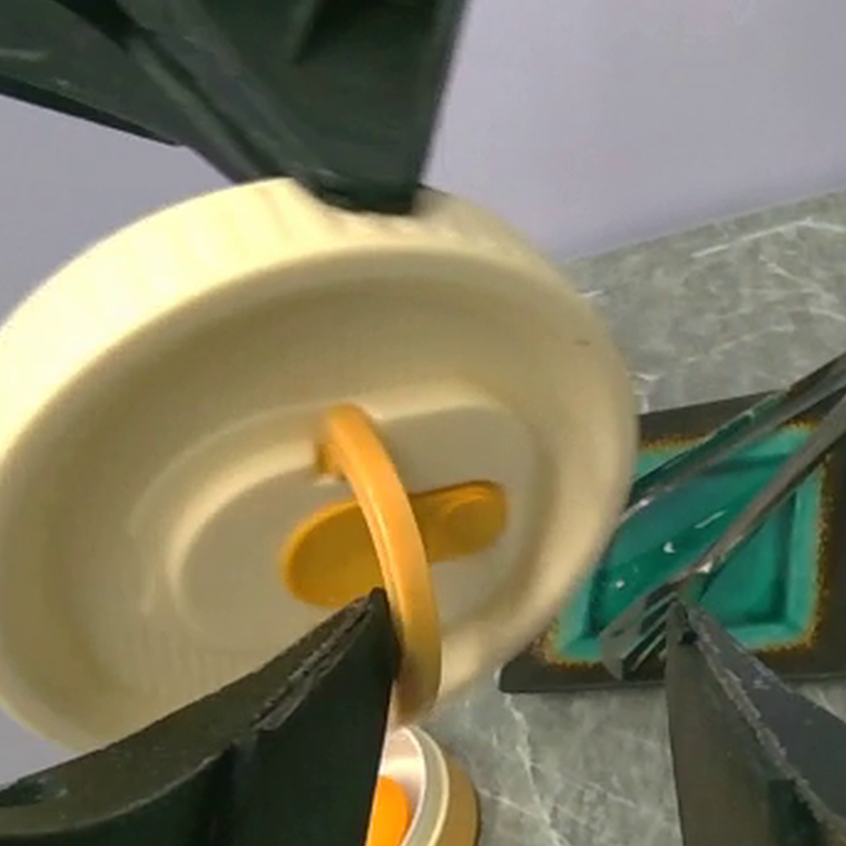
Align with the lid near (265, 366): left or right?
Left.
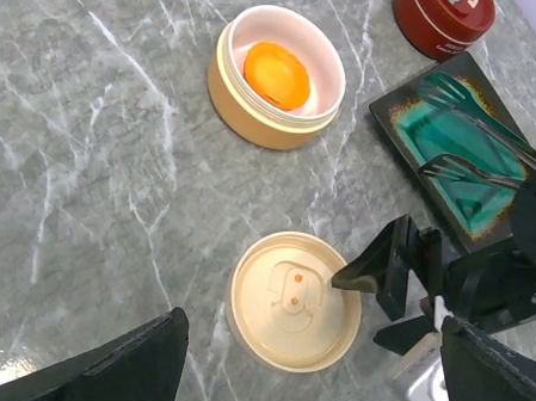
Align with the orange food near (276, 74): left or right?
Left.
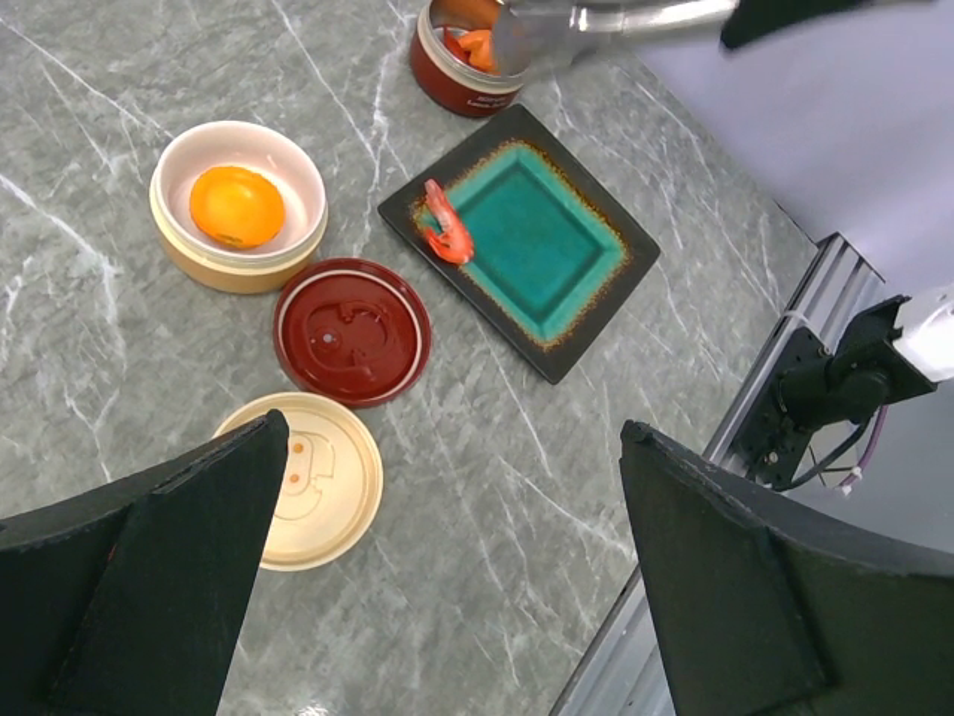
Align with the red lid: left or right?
Left.
